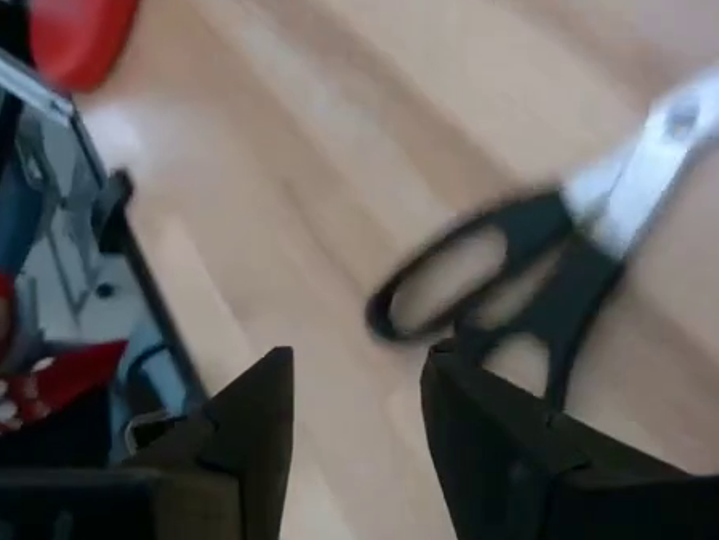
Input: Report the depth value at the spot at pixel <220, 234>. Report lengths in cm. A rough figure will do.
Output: 28 cm
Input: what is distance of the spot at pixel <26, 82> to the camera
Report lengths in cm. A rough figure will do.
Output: 40 cm
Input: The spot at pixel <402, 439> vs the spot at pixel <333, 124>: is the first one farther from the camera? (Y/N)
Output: N
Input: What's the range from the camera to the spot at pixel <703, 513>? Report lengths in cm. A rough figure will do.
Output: 4 cm
